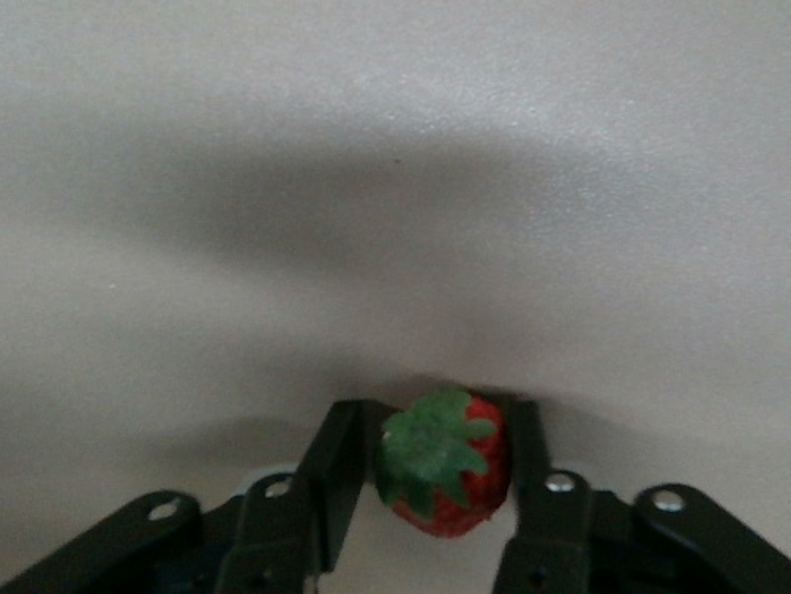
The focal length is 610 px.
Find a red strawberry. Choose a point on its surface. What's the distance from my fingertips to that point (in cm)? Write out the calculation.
Where the fingertips would meet: at (437, 439), depth ≈ 16.4 cm
Red strawberry: at (444, 471), depth ≈ 13.0 cm
Forward = object depth − fingertip depth = 13.0 − 16.4 = -3.4 cm
Right of the fingertips ≈ 0.4 cm
Down from the fingertips ≈ -0.5 cm
Total distance = √(forward² + right² + down²) = √((-3.4)² + 0.4² + (-0.5)²) = 3.5 cm
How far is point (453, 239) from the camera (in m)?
0.145
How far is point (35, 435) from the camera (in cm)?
14.4
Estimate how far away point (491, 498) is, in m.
0.133
